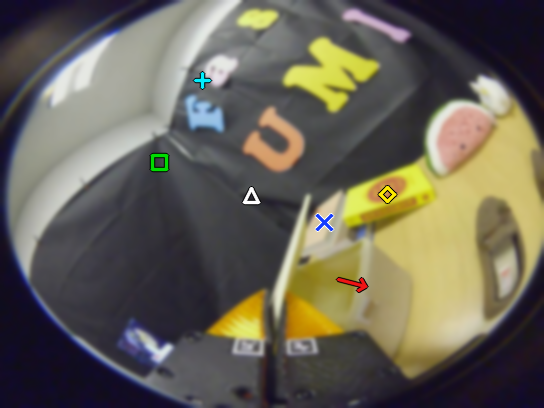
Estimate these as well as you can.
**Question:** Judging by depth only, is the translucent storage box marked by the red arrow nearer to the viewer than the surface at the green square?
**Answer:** Yes

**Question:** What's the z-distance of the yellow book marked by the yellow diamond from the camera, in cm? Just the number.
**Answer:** 46.0

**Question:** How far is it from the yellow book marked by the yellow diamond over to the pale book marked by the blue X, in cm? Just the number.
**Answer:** 24.5

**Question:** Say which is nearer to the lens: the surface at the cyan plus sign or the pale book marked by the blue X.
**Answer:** pale book marked by the blue X

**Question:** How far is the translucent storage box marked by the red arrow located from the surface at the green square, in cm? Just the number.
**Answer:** 132.5

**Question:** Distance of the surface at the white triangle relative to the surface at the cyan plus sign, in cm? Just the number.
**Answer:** 92.7

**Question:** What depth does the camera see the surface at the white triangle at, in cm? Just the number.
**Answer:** 111.8

